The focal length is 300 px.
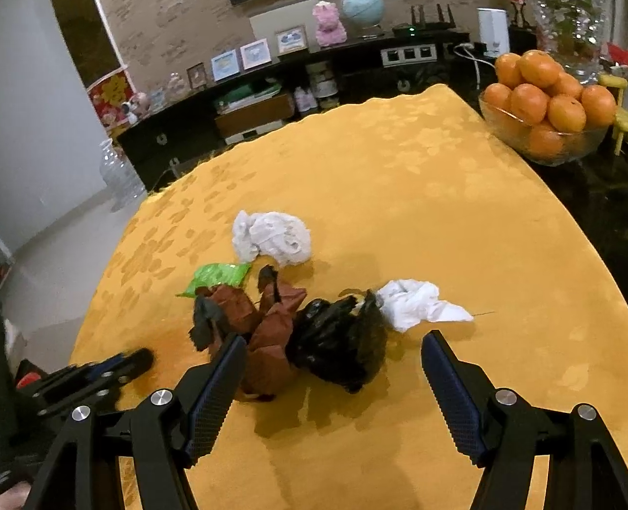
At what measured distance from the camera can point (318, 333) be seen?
0.588ft

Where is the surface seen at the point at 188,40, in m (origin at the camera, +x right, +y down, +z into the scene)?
(-0.717, -1.187, 1.274)

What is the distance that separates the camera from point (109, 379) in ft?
0.535

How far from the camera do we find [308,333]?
0.181 m

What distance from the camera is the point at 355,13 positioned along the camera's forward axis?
3.251 ft

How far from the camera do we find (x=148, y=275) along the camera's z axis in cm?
34.4

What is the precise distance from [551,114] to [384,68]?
100.7 centimetres

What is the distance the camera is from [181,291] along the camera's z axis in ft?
1.000

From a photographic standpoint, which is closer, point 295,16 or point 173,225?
point 173,225

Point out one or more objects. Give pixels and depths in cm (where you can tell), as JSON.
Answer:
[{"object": "crumpled paper", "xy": [273, 236], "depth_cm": 26.4}, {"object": "green wrapper", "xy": [216, 276]}, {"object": "white tissue", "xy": [414, 305], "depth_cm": 19.4}]

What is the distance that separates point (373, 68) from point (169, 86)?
931mm

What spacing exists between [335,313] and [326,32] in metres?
1.272

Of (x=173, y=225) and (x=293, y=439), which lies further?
(x=173, y=225)

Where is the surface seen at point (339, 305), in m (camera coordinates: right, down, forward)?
(0.015, 0.031, 0.186)

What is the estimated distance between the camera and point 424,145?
0.376 meters

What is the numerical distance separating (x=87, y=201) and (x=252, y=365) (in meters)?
2.568

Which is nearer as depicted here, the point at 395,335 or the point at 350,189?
the point at 395,335

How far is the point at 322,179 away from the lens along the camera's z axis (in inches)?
14.84
